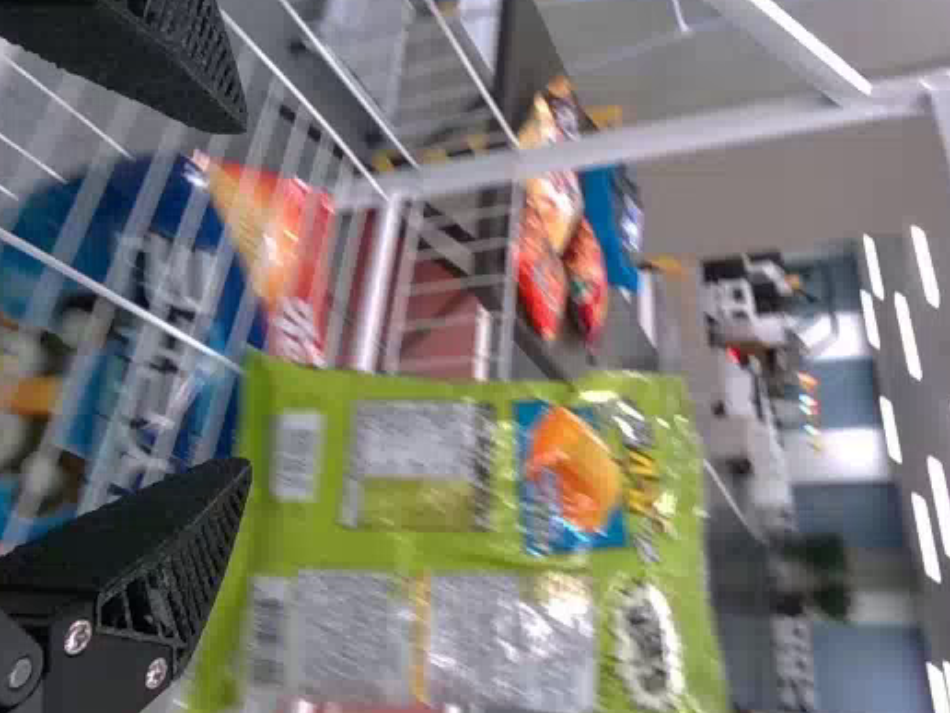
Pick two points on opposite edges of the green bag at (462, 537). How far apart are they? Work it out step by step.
Physical span ≈ 13.1 cm
Opposite edges: (458, 701), (467, 384)
Span in pixels = sqrt((467 - 458)^2 + (701 - 384)^2) = 317 px
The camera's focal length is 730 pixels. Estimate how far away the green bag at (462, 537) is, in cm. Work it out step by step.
Depth = focal length * physical span / span in pixels = 730 * 13.1 / 317 = 30.2 cm
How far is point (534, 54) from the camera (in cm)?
149.3
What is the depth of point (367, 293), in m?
0.482
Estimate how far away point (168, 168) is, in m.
0.398
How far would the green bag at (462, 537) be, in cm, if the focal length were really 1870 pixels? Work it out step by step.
Depth = focal length * physical span / span in pixels = 1870 * 13.1 / 317 = 77.3 cm
